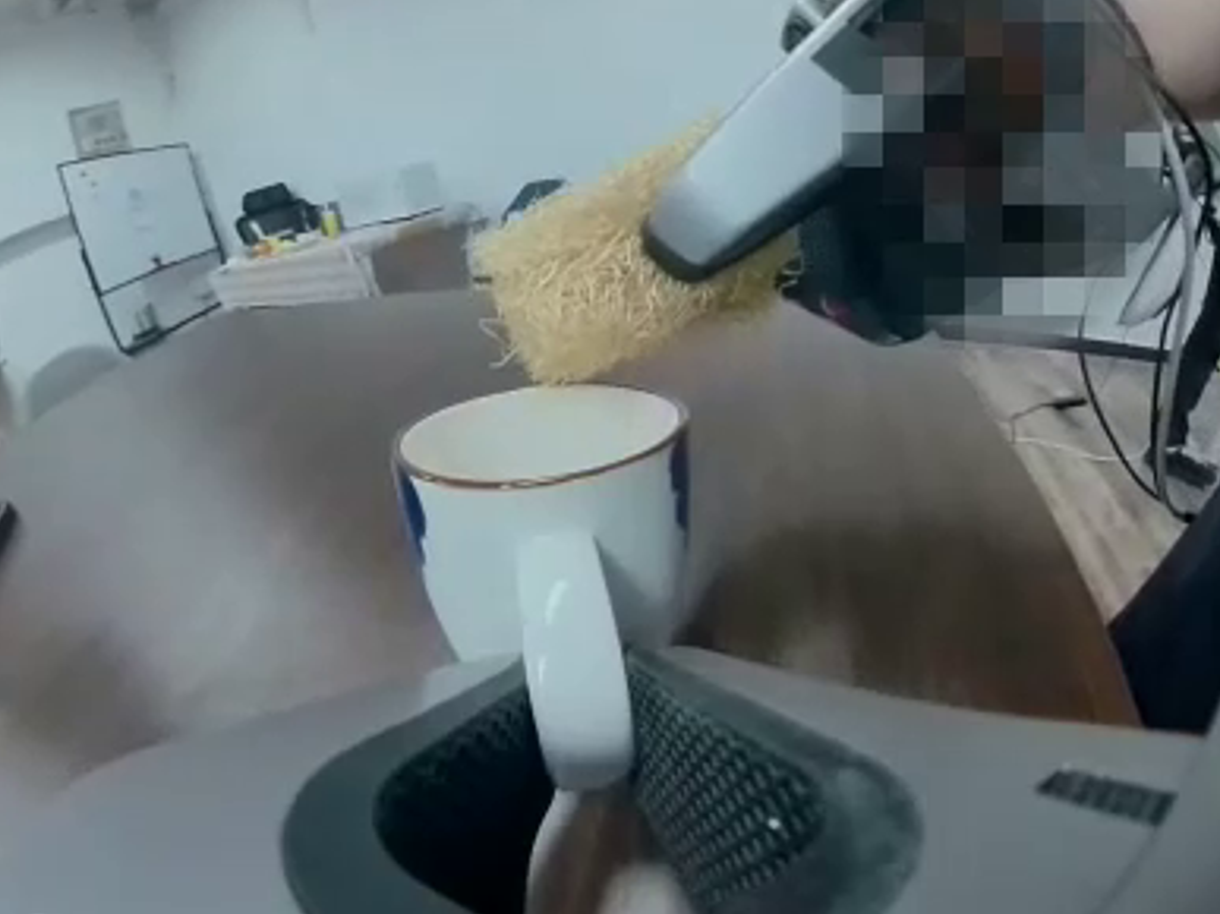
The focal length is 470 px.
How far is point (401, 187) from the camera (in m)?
2.093
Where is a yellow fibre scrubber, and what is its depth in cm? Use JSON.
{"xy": [584, 300], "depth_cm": 11.6}
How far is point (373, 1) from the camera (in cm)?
205.2
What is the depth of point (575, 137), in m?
2.169
